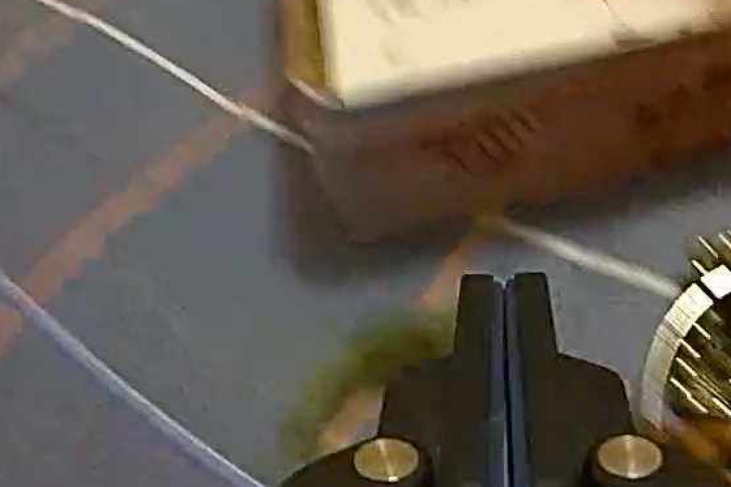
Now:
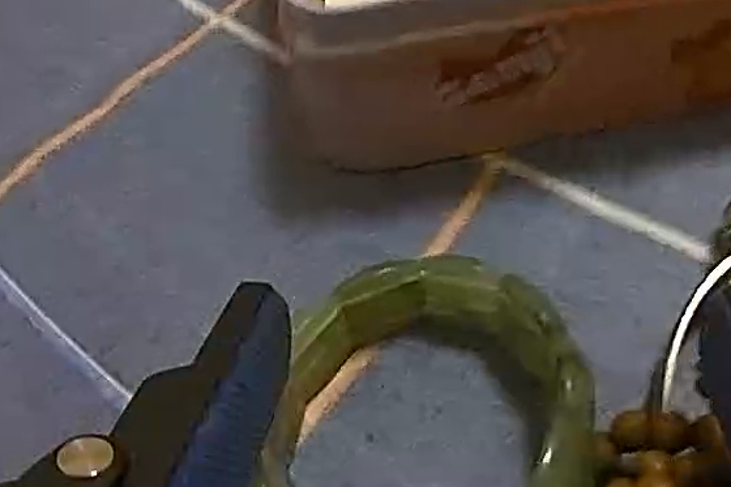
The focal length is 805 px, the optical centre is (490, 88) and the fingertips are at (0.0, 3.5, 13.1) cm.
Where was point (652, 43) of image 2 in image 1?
[619, 111]
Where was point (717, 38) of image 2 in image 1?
[677, 103]
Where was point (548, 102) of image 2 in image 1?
[532, 166]
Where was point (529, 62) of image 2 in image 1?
[514, 133]
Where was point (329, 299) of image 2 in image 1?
[347, 349]
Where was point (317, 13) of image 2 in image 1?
[330, 107]
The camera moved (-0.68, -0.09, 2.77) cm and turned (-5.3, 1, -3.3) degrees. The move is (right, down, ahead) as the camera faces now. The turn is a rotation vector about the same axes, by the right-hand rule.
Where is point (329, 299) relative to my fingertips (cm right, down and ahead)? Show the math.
Same point in image 1: (347, 349)
Lens distortion: too large to triangulate
Estimated depth: about 14.1 cm
Right of the camera: about -2.9 cm
Down from the camera: about 3.9 cm
From the fingertips = (right, down, depth) - fingertips = (-2.9, 3.9, 14.1) - (0.0, 3.5, 13.1) = (-2.9, 0.4, 1.0) cm
Between the fingers? maybe
